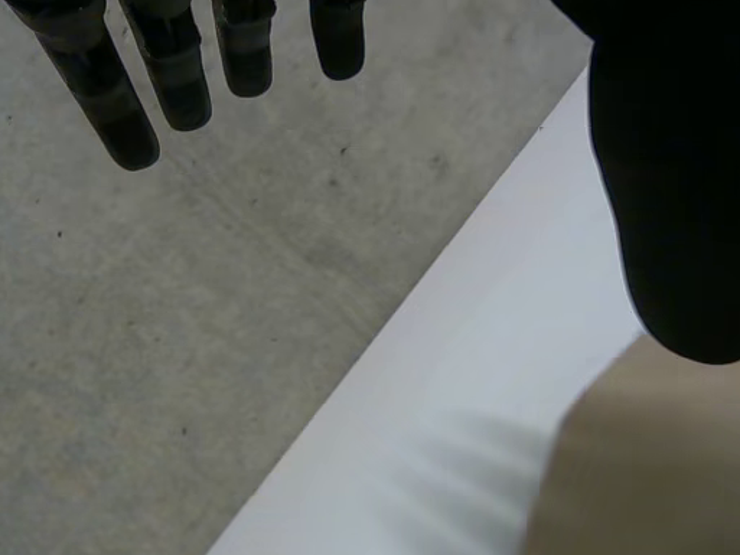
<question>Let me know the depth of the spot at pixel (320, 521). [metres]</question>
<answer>0.428 m</answer>
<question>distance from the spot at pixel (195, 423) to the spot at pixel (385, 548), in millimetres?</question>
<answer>304 mm</answer>
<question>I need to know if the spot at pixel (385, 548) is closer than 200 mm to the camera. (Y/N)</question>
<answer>N</answer>
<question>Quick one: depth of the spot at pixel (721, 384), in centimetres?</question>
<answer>23.9 cm</answer>
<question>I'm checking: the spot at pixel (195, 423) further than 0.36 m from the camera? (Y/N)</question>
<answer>Y</answer>
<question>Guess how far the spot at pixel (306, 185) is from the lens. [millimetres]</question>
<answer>633 mm</answer>
